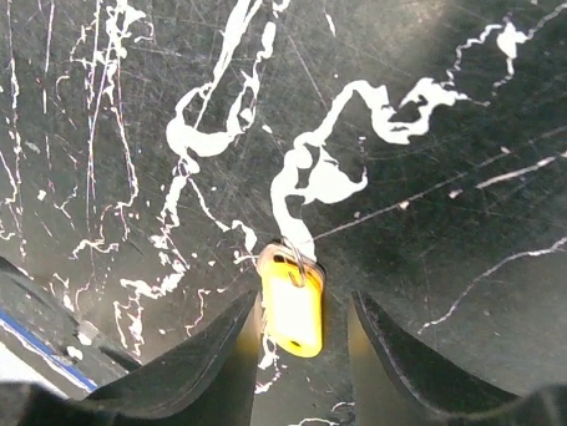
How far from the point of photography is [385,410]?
7.8cm

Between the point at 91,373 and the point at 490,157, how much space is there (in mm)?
333

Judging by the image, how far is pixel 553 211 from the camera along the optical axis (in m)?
0.110

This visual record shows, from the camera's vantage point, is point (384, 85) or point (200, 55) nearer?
point (384, 85)

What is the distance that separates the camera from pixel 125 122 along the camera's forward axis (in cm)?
17.1

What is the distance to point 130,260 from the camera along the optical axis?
22.3cm

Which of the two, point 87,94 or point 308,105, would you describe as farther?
point 87,94

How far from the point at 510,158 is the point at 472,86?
19 mm

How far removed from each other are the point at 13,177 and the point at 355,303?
7.25 inches

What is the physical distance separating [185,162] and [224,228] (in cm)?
2.7

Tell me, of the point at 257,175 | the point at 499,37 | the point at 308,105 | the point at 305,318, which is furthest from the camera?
the point at 305,318

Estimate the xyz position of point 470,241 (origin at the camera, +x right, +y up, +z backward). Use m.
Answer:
(0.049, -0.007, -0.126)

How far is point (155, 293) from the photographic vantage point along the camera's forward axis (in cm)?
23.0

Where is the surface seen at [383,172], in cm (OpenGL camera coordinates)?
(2.6, 1.1, -12.9)

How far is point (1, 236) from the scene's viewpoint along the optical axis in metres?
0.282

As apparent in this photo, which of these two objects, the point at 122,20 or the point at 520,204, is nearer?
the point at 520,204

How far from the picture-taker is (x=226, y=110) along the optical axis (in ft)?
0.474

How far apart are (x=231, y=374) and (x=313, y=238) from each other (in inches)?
2.76

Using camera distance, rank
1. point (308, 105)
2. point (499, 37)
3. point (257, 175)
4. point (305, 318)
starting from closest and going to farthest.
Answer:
1. point (499, 37)
2. point (308, 105)
3. point (257, 175)
4. point (305, 318)

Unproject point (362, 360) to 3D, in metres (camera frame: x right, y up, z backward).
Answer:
(0.018, -0.033, -0.108)

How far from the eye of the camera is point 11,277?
1.065 ft

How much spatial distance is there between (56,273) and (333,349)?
17.0cm

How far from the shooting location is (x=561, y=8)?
0.089 metres
